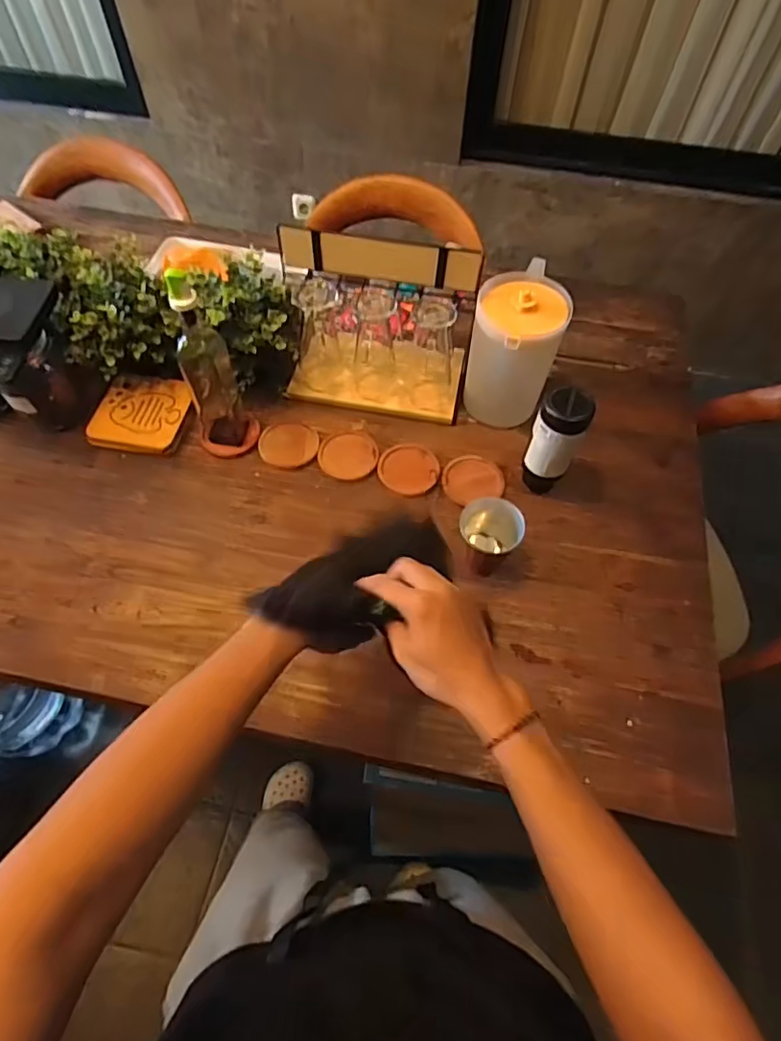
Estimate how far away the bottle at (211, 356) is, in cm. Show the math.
Opposite edges: (172, 267), (232, 446)
Actual span ≈ 27.5 cm
Apparent span = √((232 - 172)² + (446 - 267)²) = 189 px
Focal length ≈ 560 px
Depth = focal length × actual span / apparent span = 560 × 27.5 / 189 = 81.5 cm
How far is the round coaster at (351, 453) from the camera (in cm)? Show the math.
Opposite edges: (317, 456), (379, 456)
Actual span ≈ 10.3 cm
Apparent span = 379 - 317 = 62 px
Depth = focal length × actual span / apparent span = 560 × 10.3 / 62 = 93.0 cm
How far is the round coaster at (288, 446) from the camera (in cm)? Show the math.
Opposite edges: (257, 446), (319, 446)
Actual span ≈ 10.4 cm
Apparent span = 319 - 257 = 62 px
Depth = focal length × actual span / apparent span = 560 × 10.4 / 62 = 93.9 cm
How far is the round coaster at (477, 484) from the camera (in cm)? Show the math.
Opposite edges: (441, 481), (505, 481)
Actual span ≈ 10.3 cm
Apparent span = 505 - 441 = 64 px
Depth = focal length × actual span / apparent span = 560 × 10.3 / 64 = 90.1 cm
